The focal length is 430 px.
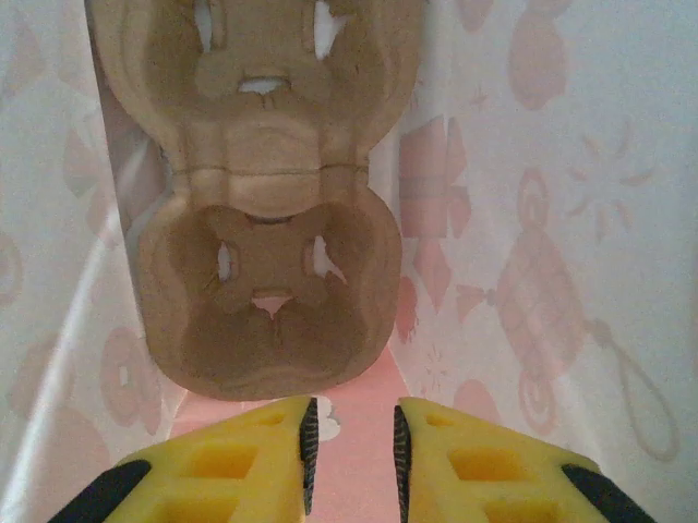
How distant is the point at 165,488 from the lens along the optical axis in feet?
0.187

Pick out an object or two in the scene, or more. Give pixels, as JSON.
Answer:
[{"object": "cup carrier", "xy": [268, 294]}]

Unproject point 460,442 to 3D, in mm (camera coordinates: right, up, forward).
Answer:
(18, -30, 69)

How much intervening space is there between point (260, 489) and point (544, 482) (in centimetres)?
3.9

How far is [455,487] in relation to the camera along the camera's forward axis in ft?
0.186

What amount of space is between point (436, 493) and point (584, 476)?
0.070 feet

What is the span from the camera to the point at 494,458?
68 millimetres

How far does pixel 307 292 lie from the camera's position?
0.237 m

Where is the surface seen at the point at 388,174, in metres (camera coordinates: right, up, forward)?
(0.022, 0.048, 0.236)

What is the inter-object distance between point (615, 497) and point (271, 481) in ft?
0.149

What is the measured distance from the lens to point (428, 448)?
6.7 cm

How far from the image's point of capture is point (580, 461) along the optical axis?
0.205 feet

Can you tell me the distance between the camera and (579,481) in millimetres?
58

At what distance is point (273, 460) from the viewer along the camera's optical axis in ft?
0.208

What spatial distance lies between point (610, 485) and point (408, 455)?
30 millimetres
